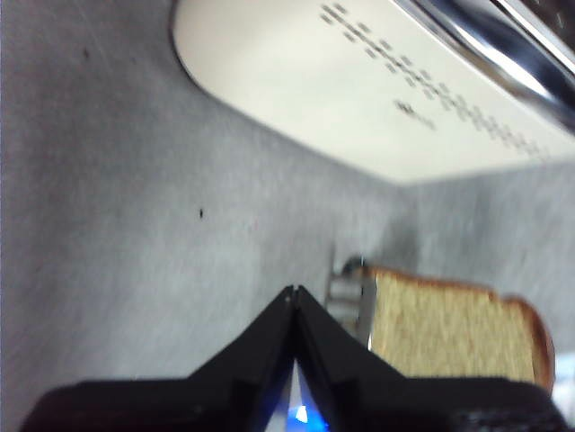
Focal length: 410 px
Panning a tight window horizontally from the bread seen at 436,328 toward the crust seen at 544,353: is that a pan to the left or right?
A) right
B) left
A
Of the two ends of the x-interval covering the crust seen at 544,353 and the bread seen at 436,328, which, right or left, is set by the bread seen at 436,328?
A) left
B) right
A
